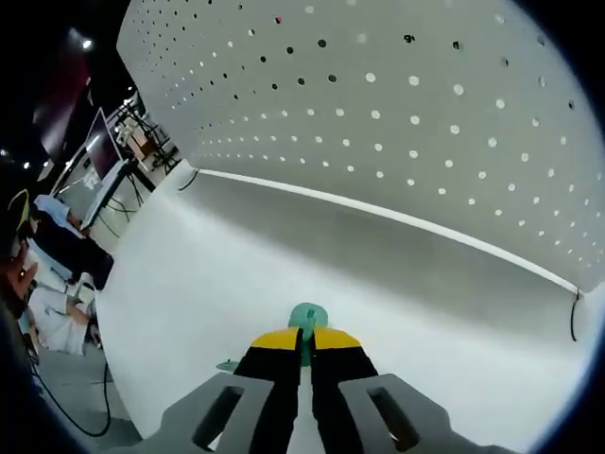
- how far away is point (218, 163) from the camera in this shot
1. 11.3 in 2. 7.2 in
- 1
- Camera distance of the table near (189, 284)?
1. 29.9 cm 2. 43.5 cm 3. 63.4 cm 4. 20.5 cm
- 4
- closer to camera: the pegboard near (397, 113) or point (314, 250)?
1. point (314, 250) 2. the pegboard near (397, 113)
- 2
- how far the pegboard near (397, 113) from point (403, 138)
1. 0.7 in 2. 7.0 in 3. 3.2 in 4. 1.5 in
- 1
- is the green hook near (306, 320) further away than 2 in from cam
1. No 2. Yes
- 2
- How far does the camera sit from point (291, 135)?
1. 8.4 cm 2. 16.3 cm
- 2
